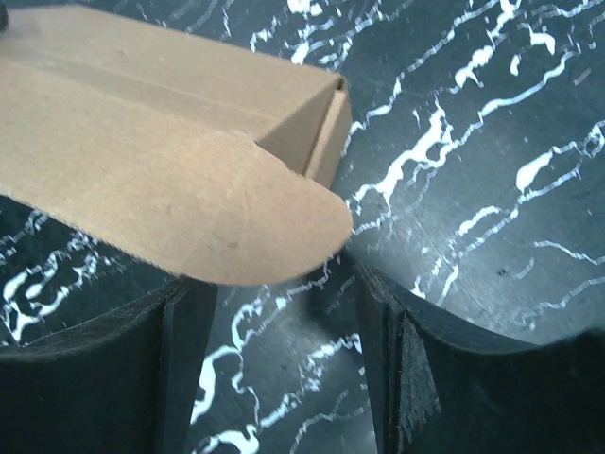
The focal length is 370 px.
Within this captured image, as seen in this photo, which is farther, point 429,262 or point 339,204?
point 429,262

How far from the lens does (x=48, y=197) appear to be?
0.11m

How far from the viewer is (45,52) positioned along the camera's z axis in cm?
15.2

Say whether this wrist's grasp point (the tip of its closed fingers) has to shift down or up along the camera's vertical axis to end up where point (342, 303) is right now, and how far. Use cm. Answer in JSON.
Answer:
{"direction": "down", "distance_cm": 2.8}

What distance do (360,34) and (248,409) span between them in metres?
0.25

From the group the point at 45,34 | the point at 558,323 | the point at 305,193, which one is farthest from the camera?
the point at 558,323

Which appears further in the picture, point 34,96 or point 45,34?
point 45,34

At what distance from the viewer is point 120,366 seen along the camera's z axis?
0.07m

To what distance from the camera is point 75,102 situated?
0.425 ft

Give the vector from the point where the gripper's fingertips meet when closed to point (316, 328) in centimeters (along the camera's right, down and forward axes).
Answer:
(1.6, 4.4, 8.1)

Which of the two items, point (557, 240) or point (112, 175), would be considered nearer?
point (112, 175)

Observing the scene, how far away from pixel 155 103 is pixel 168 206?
0.152 ft

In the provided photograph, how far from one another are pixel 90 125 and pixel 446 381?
12.9 centimetres

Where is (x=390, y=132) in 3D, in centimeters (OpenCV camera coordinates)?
(5.4, -6.0, 22.9)

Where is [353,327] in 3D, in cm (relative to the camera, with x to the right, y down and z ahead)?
(3.0, 5.9, 22.6)

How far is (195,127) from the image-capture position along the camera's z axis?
12.3cm

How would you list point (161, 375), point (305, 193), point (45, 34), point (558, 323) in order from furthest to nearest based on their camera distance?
point (558, 323), point (45, 34), point (305, 193), point (161, 375)

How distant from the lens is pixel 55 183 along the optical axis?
0.11 metres

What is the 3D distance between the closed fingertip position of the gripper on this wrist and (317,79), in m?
0.09

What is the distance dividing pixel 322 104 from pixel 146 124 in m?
0.08

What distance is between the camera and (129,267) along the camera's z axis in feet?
0.85

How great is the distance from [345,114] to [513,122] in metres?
0.10

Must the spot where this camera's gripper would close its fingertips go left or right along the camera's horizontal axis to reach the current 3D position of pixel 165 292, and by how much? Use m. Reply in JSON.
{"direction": "left", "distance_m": 0.032}

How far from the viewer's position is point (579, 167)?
20.7 centimetres

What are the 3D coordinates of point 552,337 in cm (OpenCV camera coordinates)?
(13.8, 5.9, 20.4)

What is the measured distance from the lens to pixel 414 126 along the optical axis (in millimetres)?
227

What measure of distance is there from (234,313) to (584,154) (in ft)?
0.74
